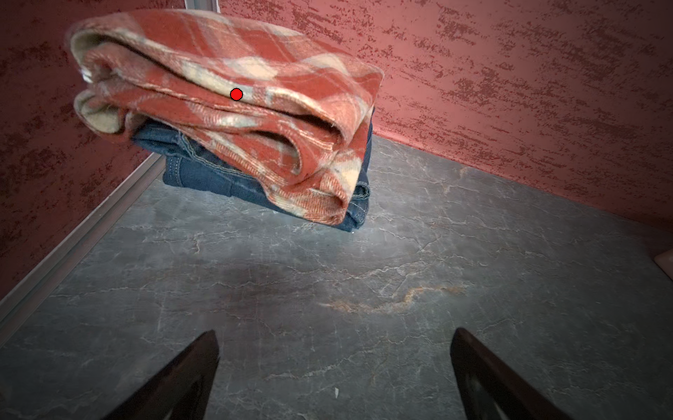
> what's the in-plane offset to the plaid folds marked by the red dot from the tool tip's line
6.2 cm left and 8.0 cm up, then it's aligned.
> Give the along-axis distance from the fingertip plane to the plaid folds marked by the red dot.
Roughly 10.9 cm.
